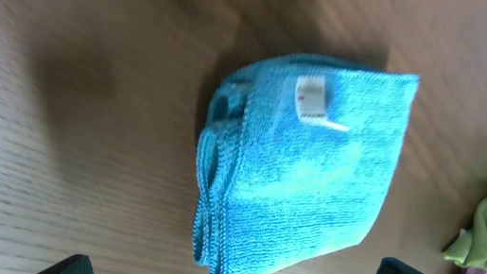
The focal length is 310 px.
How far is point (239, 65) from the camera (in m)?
0.177
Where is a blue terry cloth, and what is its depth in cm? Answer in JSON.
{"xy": [295, 176], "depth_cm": 16.6}
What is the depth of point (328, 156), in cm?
17.1
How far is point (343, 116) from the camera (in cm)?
17.1
